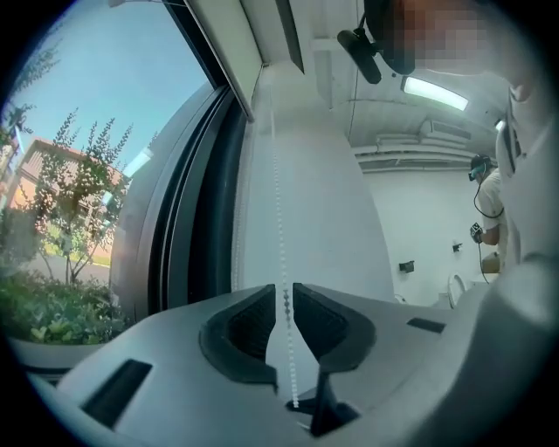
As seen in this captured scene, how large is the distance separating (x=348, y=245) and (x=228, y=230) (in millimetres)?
174

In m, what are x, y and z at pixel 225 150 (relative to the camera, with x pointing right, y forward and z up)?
(-0.108, 0.230, 0.141)

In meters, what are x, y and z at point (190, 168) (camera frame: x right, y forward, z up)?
(-0.141, 0.175, 0.085)

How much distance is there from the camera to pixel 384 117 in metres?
1.15

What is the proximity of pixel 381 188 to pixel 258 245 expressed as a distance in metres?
2.15

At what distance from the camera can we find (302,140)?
0.23 meters

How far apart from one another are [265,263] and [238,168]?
18.8 cm

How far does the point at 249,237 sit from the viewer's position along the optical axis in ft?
0.66

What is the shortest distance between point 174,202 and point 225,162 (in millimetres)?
114

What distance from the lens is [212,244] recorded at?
17.2 centimetres

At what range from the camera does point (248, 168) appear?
250mm

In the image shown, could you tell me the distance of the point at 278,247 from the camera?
0.18 meters

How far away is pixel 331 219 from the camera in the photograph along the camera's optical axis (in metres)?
0.18

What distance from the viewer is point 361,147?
1.35 metres

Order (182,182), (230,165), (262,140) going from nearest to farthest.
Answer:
(182,182)
(230,165)
(262,140)

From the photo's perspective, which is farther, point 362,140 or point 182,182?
point 362,140

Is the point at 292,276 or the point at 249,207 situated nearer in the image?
the point at 292,276
